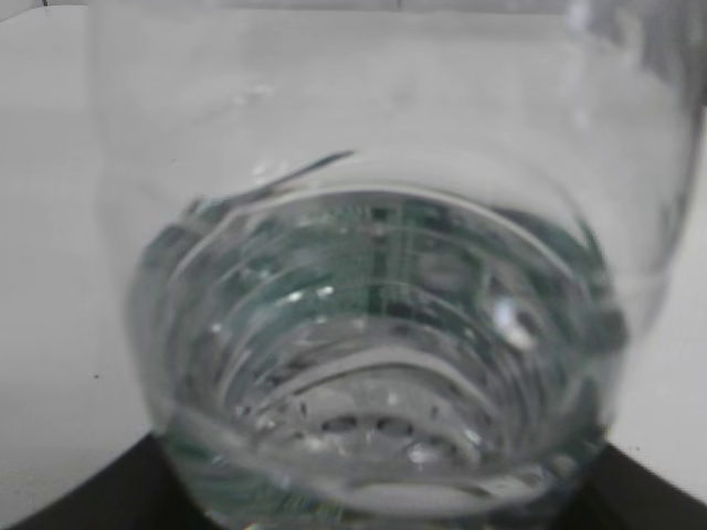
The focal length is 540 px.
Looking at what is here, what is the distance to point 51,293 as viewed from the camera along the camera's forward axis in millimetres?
204

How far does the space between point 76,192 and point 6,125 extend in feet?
0.315

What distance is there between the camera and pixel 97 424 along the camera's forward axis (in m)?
0.160

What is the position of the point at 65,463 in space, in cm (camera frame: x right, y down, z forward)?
(-7.9, 5.9, 15.0)

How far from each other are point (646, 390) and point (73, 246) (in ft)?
0.721

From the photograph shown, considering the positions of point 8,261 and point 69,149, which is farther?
point 69,149

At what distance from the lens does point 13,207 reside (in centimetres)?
24.9

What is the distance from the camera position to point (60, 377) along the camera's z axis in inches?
6.81

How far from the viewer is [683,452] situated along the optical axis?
6.08 inches

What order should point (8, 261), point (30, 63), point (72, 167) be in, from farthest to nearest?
1. point (30, 63)
2. point (72, 167)
3. point (8, 261)

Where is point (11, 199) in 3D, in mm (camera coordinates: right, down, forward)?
(-158, -22, 253)

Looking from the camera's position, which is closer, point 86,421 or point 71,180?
point 86,421

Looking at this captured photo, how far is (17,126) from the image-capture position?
12.34 inches

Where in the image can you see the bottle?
(375, 332)

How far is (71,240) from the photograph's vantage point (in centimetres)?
23.1

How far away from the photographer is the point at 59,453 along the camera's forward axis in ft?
0.499

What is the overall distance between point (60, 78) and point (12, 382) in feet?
0.896

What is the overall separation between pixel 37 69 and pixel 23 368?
0.294 m
